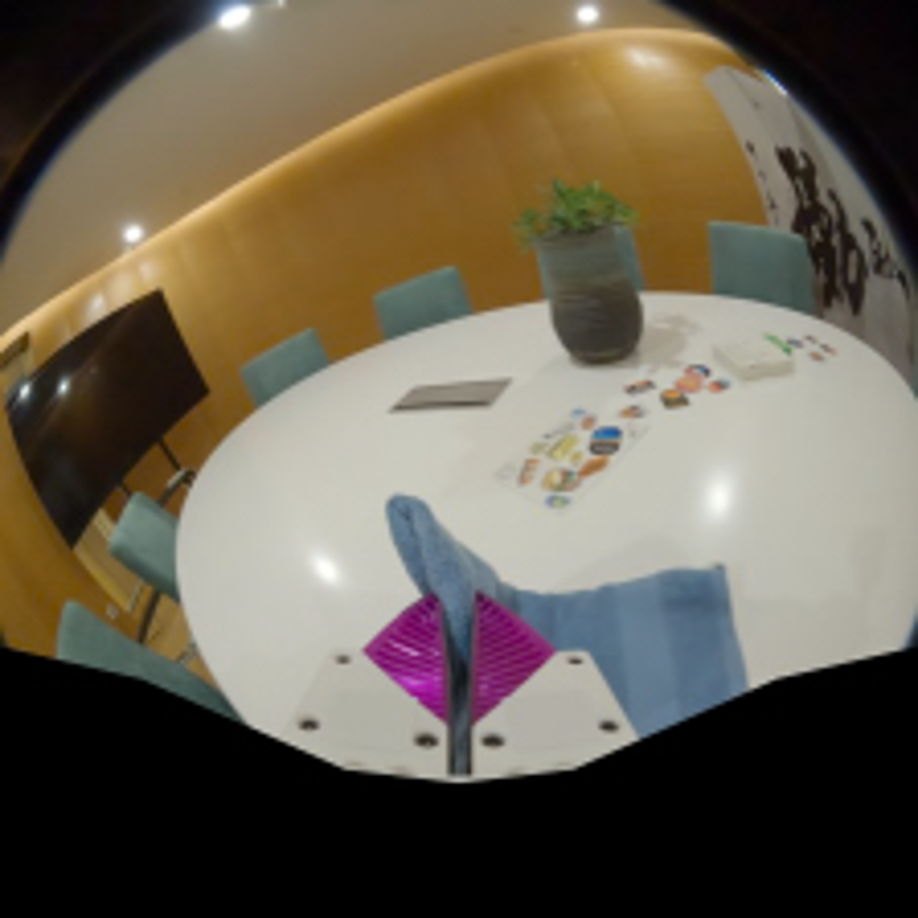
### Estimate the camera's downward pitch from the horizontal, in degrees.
32°.

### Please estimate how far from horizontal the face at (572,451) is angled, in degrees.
2°.

